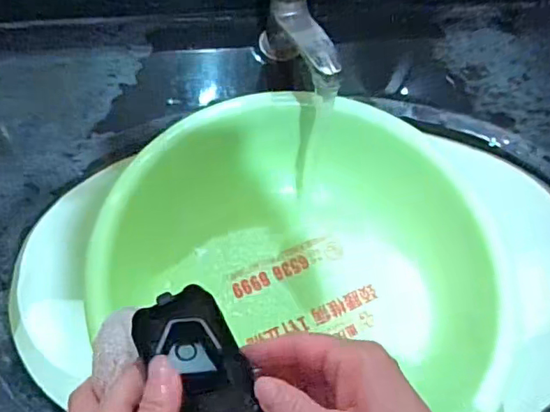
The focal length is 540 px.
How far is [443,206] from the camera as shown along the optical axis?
489mm

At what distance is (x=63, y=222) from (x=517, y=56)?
0.478 m

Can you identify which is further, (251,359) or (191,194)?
(191,194)

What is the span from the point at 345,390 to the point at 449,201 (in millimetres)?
259

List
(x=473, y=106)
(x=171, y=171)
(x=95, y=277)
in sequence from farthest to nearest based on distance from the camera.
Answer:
(x=473, y=106) > (x=171, y=171) > (x=95, y=277)

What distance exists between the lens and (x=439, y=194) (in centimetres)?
49.1

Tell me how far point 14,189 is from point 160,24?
0.214 m

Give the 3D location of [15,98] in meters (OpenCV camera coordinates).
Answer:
(-0.235, -0.097, 0.477)

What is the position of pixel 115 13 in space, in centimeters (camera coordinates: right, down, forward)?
(-15.3, -18.4, 51.4)

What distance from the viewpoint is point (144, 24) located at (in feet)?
1.721

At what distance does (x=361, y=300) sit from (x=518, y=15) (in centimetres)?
33.8

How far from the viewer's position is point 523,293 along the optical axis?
1.768ft

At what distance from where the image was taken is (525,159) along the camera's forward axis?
1.685ft

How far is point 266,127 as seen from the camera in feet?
1.696

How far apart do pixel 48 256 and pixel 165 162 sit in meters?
0.138

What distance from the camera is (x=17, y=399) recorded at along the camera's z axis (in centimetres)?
37.9

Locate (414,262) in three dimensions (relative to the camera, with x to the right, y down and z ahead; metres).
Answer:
(0.130, 0.053, 0.511)

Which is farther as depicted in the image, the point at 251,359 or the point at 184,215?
the point at 184,215

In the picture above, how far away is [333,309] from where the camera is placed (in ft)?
1.745

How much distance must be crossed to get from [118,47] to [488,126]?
362 millimetres

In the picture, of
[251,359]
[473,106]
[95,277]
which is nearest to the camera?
[251,359]

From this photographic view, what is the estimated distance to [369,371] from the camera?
10.65 inches
